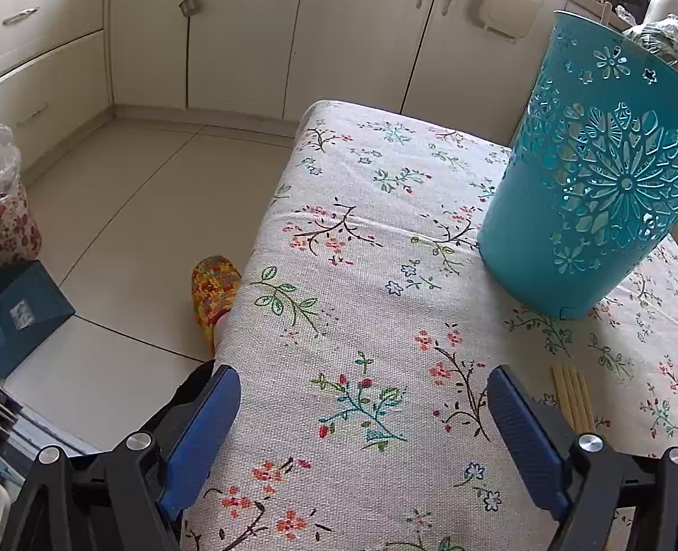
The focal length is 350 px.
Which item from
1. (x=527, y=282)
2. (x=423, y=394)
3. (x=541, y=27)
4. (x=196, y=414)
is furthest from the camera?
(x=541, y=27)

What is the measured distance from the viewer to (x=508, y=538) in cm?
10.0

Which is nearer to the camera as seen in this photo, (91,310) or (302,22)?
(91,310)

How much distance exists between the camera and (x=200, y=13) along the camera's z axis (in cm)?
82.4

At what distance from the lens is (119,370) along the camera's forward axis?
0.53 metres

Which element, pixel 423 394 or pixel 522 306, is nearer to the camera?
pixel 423 394

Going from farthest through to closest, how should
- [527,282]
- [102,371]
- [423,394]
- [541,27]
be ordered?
[541,27] > [102,371] > [527,282] > [423,394]

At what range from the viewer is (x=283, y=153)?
1080 mm

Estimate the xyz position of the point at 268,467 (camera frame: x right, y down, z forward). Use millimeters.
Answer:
(-26, 68, 111)

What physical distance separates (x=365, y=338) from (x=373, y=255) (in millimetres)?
56

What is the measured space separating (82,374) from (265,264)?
579 mm

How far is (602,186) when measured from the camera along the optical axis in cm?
12.5

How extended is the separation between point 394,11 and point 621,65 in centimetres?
95.3

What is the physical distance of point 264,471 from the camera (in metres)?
0.11

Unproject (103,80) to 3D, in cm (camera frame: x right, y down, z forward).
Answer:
(-90.9, -73.0, 95.9)

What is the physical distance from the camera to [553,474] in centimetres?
6.1

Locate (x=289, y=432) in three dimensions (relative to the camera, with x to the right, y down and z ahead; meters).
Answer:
(-0.019, 0.059, 0.122)

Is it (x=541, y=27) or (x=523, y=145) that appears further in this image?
(x=541, y=27)

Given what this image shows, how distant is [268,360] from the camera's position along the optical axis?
0.464 ft

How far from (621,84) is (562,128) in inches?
1.61

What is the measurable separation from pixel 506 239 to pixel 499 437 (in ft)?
0.38

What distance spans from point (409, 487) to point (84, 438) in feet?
1.95

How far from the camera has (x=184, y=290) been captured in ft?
2.21
